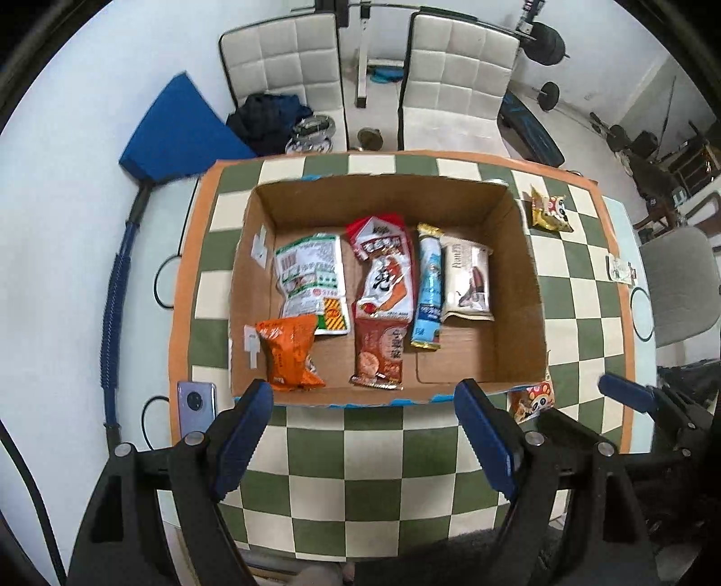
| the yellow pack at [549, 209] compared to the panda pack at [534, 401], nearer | panda pack |
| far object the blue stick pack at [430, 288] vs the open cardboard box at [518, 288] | blue stick pack |
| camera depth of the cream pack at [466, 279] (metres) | 0.343 |
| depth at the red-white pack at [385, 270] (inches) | 14.5 |
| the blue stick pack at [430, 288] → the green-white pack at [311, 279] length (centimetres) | 15.3 |
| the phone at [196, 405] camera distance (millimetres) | 335 |
